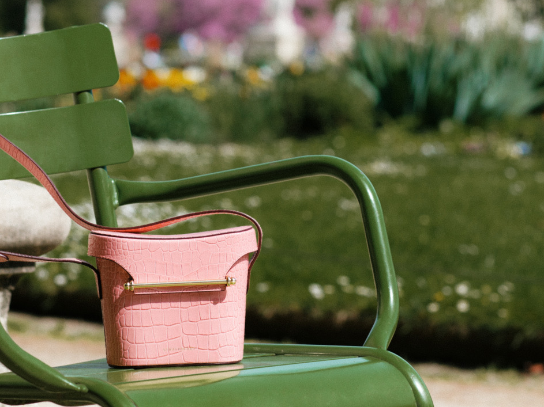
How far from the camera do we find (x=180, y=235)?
1.75 meters

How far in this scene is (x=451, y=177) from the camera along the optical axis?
764 centimetres

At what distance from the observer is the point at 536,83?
44.5ft

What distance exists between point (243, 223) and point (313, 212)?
346 mm

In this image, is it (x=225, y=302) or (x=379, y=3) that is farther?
(x=379, y=3)

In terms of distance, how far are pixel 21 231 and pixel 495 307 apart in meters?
2.33

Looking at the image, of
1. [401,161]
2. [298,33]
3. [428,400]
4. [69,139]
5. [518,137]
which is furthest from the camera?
[298,33]

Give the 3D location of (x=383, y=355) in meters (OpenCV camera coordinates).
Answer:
(0.15, 0.20, 1.83)

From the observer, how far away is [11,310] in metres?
5.17

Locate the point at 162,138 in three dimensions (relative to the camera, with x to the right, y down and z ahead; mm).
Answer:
(-890, -532, 11255)

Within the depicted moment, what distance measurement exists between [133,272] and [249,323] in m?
2.85

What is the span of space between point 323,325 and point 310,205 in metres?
1.75

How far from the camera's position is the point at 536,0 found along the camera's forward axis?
15.4 meters

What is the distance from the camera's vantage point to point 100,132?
2.21m

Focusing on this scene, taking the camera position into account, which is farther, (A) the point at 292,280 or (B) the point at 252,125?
(B) the point at 252,125

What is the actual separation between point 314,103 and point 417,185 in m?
4.98

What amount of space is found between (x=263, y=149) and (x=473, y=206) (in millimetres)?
4107

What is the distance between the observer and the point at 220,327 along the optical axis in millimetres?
1858

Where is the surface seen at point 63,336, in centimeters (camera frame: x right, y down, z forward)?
(-70, 45, 467)

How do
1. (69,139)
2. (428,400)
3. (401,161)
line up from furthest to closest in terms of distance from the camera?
(401,161) > (69,139) > (428,400)

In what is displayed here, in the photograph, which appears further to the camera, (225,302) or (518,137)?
(518,137)

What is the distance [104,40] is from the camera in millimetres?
2212

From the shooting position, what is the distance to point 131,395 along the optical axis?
158 centimetres
